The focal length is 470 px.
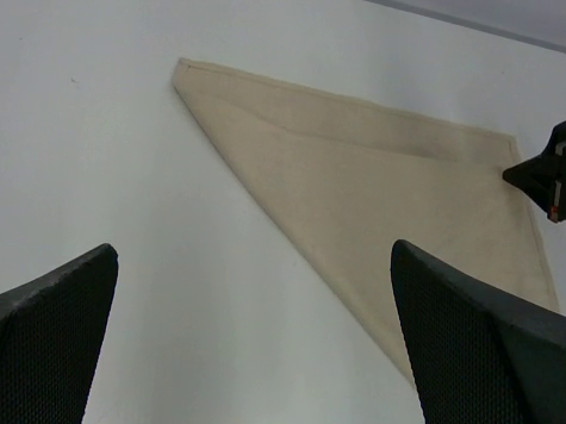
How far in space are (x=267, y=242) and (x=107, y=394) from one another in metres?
0.20

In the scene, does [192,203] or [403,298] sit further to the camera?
[192,203]

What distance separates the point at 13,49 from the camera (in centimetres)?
46.0

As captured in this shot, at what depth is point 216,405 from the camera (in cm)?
41.5

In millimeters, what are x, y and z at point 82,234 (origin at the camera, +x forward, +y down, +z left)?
(423, 21, 186)

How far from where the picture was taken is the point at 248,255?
1.561 feet

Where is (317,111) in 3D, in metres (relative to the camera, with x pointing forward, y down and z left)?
(0.574, -0.124, -0.042)

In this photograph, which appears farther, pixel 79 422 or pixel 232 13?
pixel 232 13

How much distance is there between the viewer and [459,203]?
0.60 meters

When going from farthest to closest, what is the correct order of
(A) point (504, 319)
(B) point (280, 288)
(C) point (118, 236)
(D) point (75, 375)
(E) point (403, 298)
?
(B) point (280, 288), (C) point (118, 236), (E) point (403, 298), (D) point (75, 375), (A) point (504, 319)

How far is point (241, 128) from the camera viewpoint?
52.7cm

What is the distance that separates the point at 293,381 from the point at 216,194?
19.9 cm

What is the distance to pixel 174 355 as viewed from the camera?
416 millimetres

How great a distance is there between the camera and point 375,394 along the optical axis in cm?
47.4

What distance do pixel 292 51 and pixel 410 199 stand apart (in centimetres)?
24.0

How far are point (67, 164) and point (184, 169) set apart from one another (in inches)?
4.51

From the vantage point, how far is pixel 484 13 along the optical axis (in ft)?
2.52

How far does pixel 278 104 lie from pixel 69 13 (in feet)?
0.85

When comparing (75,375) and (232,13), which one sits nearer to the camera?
(75,375)

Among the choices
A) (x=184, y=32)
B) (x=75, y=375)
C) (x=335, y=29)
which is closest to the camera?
(x=75, y=375)

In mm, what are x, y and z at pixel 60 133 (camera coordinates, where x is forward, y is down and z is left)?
(447, -78, 222)

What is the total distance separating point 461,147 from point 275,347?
0.38m

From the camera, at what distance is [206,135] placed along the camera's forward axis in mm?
508
